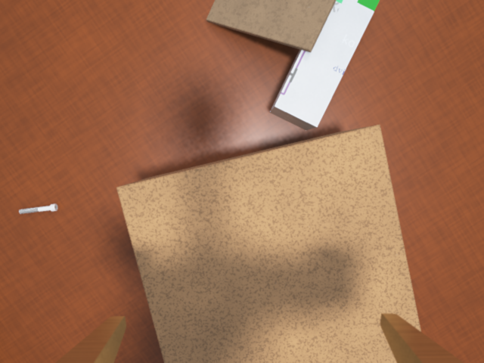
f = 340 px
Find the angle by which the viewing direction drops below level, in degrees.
Approximately 85 degrees
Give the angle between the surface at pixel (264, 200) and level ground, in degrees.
Approximately 0 degrees
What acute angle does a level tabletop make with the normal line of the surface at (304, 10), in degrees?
Approximately 62 degrees
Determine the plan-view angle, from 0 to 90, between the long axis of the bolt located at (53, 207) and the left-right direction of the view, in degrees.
Approximately 7 degrees
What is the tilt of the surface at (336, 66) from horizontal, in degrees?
Approximately 0 degrees
